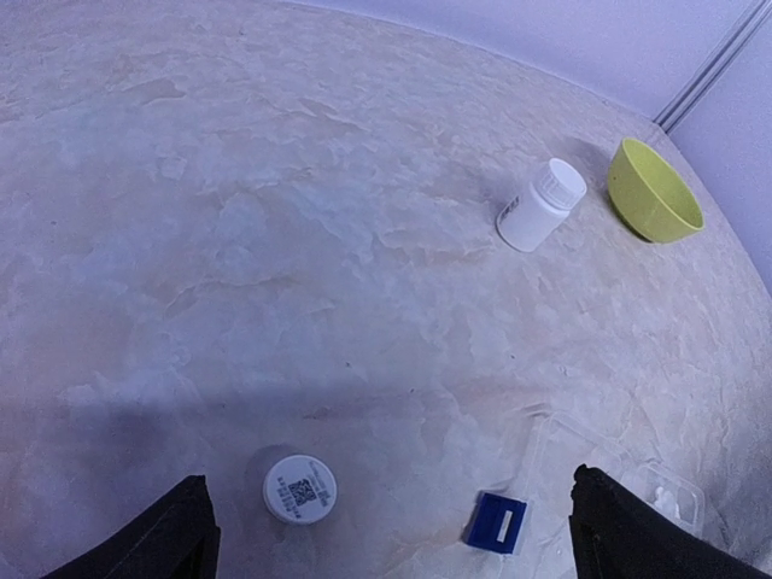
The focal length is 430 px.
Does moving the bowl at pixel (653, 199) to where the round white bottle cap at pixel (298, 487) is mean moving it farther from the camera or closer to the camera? closer
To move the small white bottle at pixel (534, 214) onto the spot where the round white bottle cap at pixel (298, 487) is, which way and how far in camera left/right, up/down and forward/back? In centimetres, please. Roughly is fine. left: 12 cm, down: 11 cm, back: 10 cm
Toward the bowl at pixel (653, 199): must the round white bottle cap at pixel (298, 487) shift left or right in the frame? right
